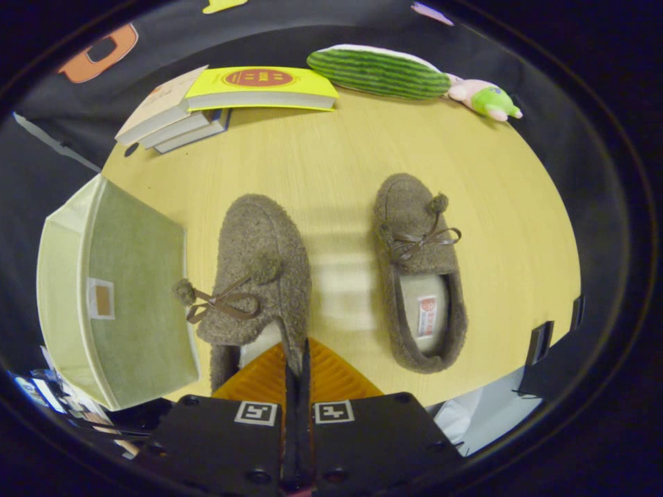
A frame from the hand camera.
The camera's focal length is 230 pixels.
point (x=377, y=373)–the open storage box at (x=123, y=290) distance (meters):
0.30
point (x=332, y=275)–point (x=312, y=310) distance (meters):
0.06
point (x=219, y=154)–point (x=430, y=341) distance (meters):
0.46
point (x=431, y=404)–point (x=121, y=281) distance (meters):
0.39
